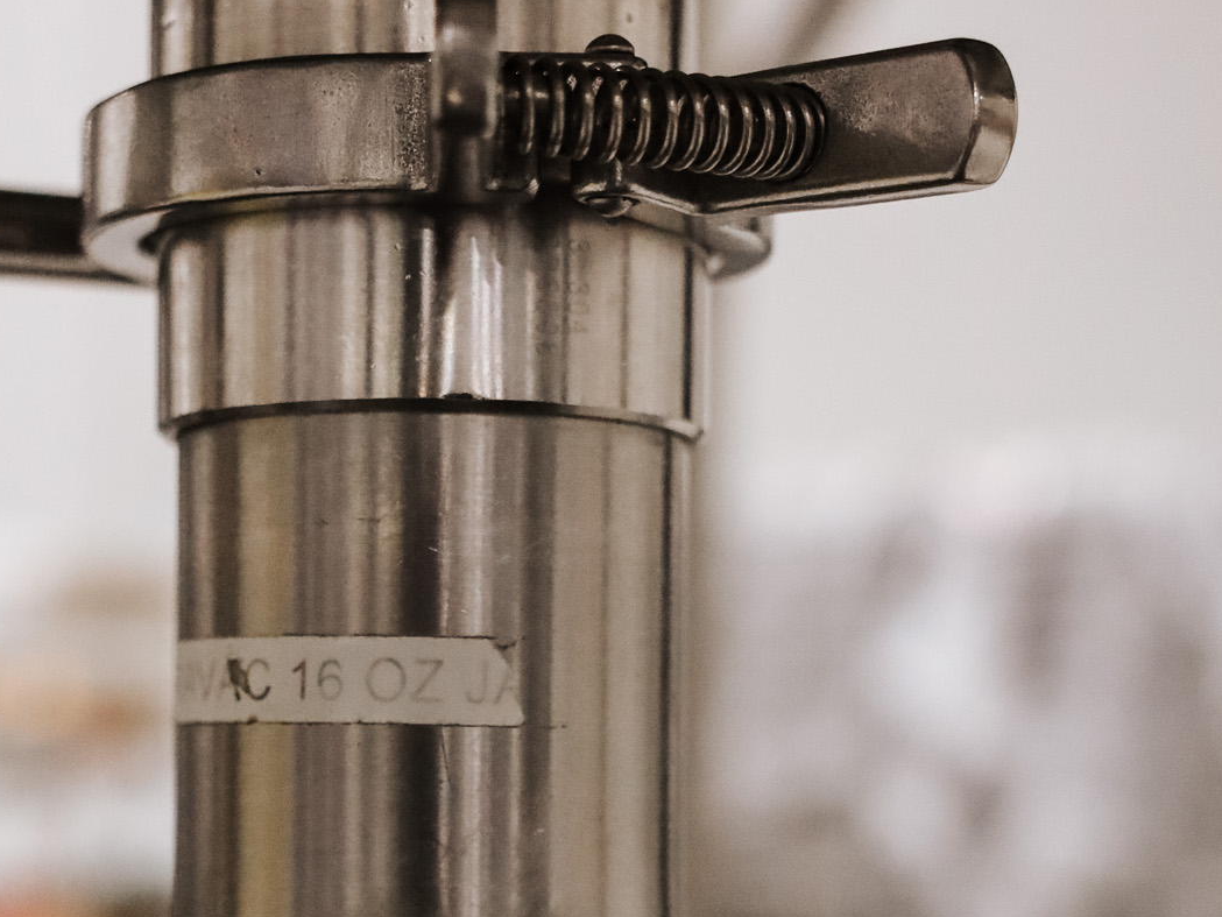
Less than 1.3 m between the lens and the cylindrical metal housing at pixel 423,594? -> yes
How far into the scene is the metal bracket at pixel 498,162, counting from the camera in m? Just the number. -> 0.520
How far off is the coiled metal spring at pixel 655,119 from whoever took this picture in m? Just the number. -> 0.506
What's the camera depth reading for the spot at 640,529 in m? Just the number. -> 0.561
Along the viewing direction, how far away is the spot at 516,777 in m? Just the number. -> 0.546
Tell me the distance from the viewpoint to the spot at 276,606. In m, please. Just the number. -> 0.552
